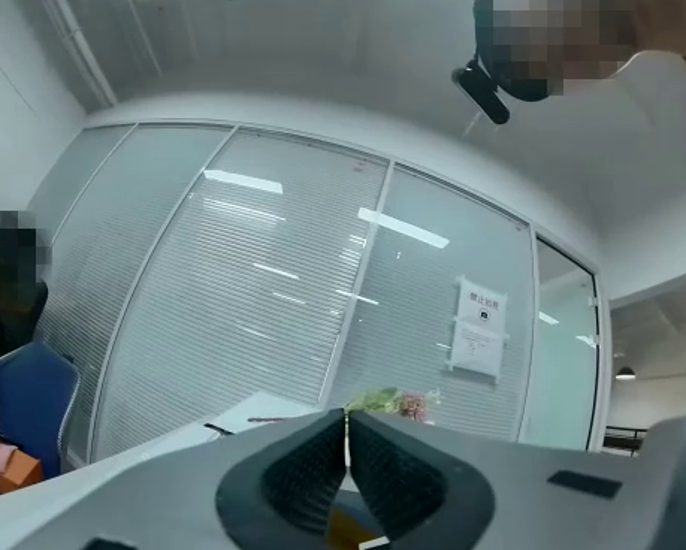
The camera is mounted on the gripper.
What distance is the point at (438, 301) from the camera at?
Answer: It's 1.179 metres away.
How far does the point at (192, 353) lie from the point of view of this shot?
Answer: About 0.950 metres from the camera.
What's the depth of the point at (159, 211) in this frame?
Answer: Close to 1.211 metres.
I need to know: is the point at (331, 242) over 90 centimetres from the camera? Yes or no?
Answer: yes
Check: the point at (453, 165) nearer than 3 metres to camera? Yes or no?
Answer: yes
